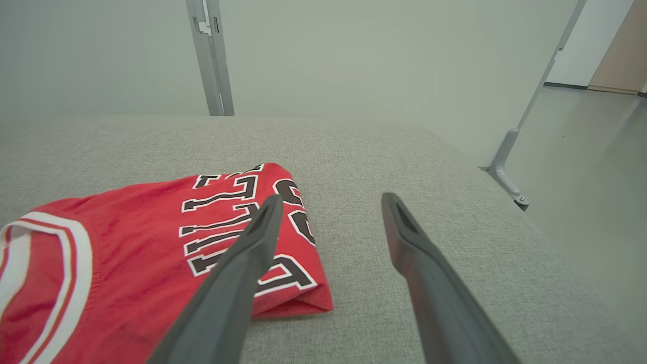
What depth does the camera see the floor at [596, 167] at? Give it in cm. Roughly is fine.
Approx. 164 cm.
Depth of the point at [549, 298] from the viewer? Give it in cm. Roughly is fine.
Approx. 21 cm.
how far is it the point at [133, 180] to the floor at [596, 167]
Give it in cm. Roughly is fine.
Approx. 252 cm.
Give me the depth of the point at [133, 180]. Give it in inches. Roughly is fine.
Approx. 11 in.
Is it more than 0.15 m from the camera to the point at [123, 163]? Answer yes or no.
Yes.
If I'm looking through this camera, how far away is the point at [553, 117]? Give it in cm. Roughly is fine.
Approx. 236 cm.
